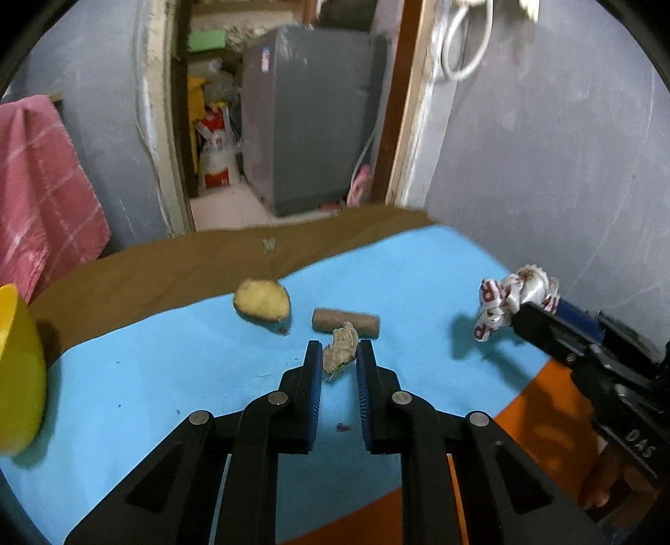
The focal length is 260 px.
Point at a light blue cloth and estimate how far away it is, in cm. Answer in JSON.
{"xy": [126, 379], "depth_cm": 10.3}
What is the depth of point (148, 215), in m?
0.477
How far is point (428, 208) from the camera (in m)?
0.901
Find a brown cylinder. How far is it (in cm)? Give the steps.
Pixel: (326, 320)
Opposite edges: (312, 318), (379, 327)
Apparent span = sqrt((379 - 312)**2 + (327 - 318)**2) = 68 px
True span ~ 3.8 cm
Distance = focal length * true span / apparent span = 260 * 3.8 / 68 = 14.5 cm
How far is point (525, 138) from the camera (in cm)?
46.4
